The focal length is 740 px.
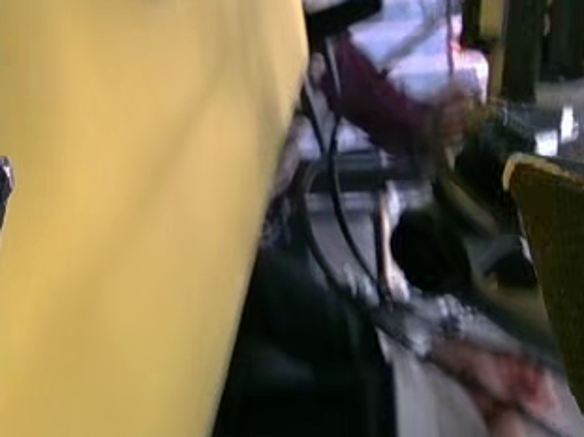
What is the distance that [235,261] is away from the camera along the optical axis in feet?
1.027

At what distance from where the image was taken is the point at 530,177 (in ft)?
0.339

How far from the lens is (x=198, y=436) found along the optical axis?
243 mm

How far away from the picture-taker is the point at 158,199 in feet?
0.722

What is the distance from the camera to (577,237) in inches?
3.57

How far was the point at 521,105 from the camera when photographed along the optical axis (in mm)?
280

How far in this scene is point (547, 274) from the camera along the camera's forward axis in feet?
0.332

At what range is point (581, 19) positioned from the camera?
256 millimetres

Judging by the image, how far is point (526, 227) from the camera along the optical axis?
0.349 feet
